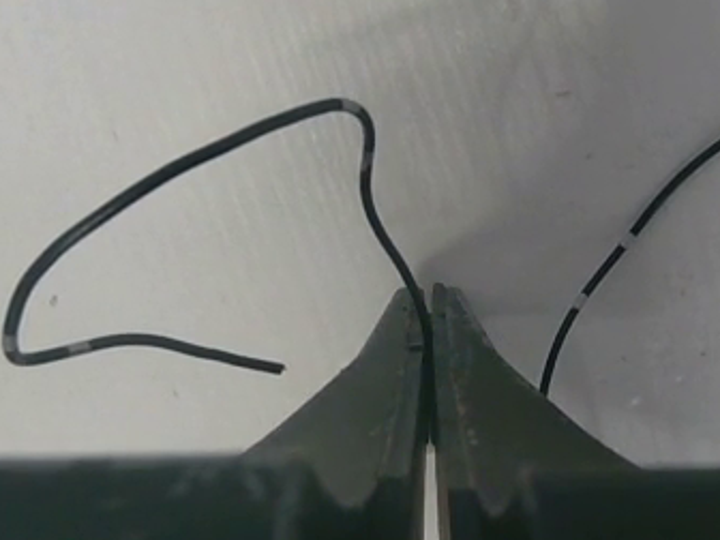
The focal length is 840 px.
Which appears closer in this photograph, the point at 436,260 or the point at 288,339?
the point at 436,260

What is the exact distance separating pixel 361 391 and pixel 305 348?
7.4 cm

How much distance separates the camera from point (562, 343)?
0.474ft

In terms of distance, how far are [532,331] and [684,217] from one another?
34 mm

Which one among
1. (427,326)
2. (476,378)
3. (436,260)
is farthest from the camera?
(436,260)

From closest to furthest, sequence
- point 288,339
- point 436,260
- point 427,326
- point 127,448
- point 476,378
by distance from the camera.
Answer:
point 476,378 < point 427,326 < point 436,260 < point 288,339 < point 127,448

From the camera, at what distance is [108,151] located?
175 millimetres

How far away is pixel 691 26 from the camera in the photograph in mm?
116

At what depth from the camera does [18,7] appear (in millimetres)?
172

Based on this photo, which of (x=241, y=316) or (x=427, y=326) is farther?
(x=241, y=316)

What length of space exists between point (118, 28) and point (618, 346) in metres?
0.11

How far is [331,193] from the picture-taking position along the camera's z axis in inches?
6.08

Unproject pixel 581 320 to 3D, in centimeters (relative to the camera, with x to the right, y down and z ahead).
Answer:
(3.8, 0.9, 14.1)

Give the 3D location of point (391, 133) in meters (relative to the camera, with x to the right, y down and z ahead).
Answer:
(0.006, -0.024, 0.144)

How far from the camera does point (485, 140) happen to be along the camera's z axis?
0.14 meters

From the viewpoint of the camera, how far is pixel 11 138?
0.612 feet

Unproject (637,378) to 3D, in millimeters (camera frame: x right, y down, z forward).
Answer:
(47, 18, 140)

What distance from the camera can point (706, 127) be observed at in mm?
120

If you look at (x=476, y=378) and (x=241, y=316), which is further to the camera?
(x=241, y=316)

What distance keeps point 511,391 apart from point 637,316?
0.05 meters

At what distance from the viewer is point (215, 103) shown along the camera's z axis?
159 millimetres

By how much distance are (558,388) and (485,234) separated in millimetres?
31

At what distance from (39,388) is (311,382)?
0.08 meters
